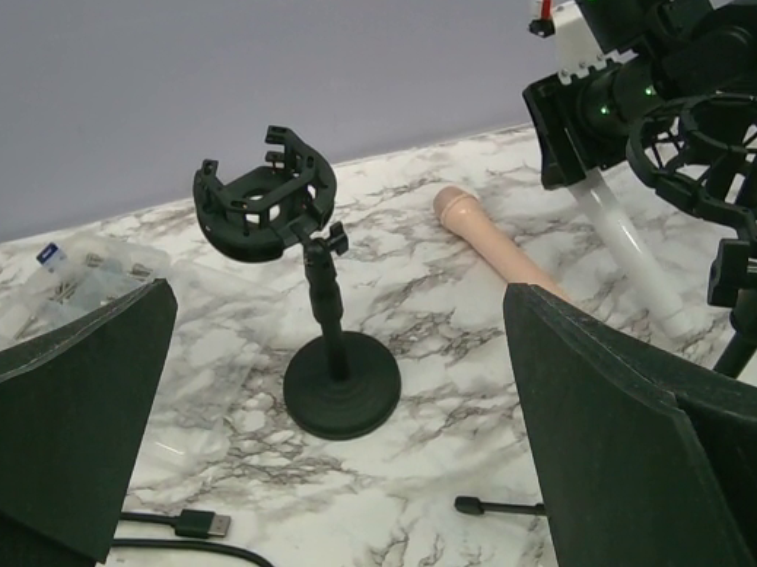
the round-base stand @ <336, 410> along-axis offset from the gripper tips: 0.117m
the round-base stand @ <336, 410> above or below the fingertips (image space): below
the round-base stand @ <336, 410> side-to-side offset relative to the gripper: left by 0.021m
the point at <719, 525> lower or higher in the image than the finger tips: lower
